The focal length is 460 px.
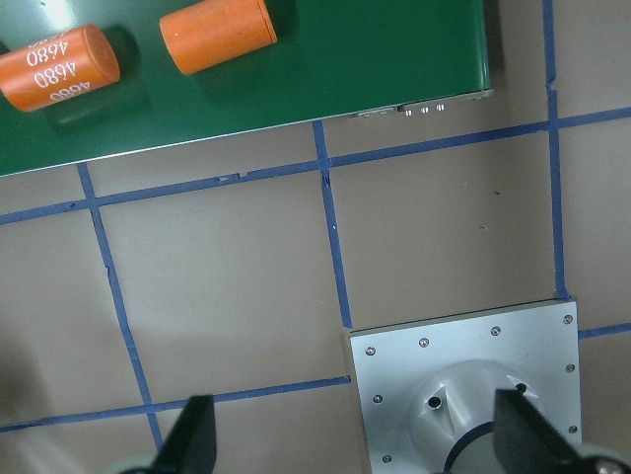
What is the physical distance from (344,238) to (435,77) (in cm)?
18.6

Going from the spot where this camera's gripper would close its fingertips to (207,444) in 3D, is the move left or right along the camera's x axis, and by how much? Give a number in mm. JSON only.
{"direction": "left", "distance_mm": 44}

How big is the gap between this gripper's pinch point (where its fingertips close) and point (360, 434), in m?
0.428

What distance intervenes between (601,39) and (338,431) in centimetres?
50.5

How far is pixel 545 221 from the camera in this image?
490 millimetres

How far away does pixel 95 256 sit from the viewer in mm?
492

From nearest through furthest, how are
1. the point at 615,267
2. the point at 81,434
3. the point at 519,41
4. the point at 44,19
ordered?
the point at 44,19 → the point at 519,41 → the point at 615,267 → the point at 81,434

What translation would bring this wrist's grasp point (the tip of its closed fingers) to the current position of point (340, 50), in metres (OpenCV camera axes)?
(0.007, -0.212, 0.220)

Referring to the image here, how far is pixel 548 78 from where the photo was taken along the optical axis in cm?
45.6

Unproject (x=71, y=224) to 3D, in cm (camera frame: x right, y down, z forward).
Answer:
(-25.9, -1.3, 48.3)

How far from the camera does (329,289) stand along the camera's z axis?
505 millimetres

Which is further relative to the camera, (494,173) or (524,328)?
(524,328)

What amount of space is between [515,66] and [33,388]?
2.073ft

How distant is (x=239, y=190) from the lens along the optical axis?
18.76 inches

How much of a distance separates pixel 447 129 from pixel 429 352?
24.2 cm

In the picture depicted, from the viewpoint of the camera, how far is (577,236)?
0.494 metres

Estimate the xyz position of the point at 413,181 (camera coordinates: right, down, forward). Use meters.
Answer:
(0.100, -0.058, 0.477)

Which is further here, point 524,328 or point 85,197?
point 524,328

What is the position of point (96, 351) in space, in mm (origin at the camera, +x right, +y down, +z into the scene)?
(-251, 129, 519)

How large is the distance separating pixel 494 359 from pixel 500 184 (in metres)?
0.198

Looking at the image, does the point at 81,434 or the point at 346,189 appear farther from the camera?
the point at 81,434

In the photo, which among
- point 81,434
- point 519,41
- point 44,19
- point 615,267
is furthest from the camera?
point 81,434

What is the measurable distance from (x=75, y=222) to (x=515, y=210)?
465mm

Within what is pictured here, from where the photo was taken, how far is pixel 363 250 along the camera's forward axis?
494mm

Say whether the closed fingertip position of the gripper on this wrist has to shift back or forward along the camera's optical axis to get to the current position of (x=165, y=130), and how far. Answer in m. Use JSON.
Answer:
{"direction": "forward", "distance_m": 0.232}

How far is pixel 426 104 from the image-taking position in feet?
1.280

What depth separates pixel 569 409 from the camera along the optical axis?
0.536 metres
